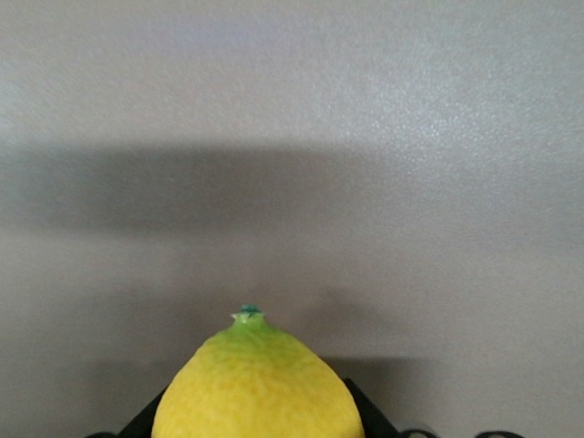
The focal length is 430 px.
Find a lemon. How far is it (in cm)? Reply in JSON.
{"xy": [257, 420], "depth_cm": 10.6}
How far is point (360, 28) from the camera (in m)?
0.139
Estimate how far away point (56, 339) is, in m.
0.165
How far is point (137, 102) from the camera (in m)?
0.146
